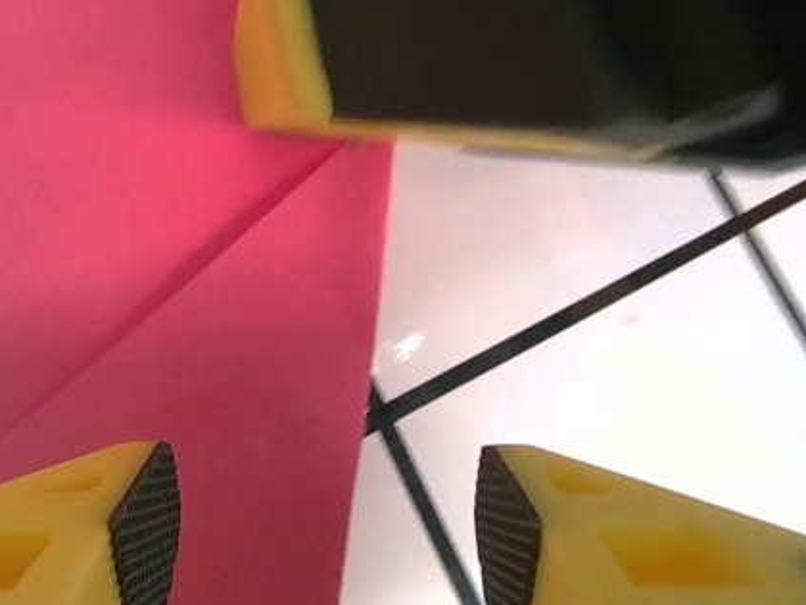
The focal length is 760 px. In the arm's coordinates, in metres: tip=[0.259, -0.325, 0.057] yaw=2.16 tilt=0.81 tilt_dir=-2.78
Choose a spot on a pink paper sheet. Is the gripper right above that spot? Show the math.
Pink paper sheet: at (271, 331)
Going straight down, the gripper lands at: (263, 470)
Gap right in the picture ≈ 0.001 m
Gap up in the picture ≈ 0.026 m
Picture right, in the arm's axes = (cos(yaw), sin(yaw)) = (cos(2.16), sin(2.16)) = (-0.556, 0.831)
Picture up, in the arm's axes = (-sin(yaw), cos(yaw)) = (-0.831, -0.556)
Move = gap right * picture right + gap up * picture up = 0.001 * (-0.556, 0.831) + 0.026 * (-0.831, -0.556) = (-0.022, -0.014) m
New position = tip + move = (0.259, -0.325) + (-0.022, -0.014) = (0.237, -0.339) m
Distance to move = sqrt((-0.022)^2 + (-0.014)^2) = 0.026 m
Lined up (within 0.02 m)? 0.026 >= 0.02, so no
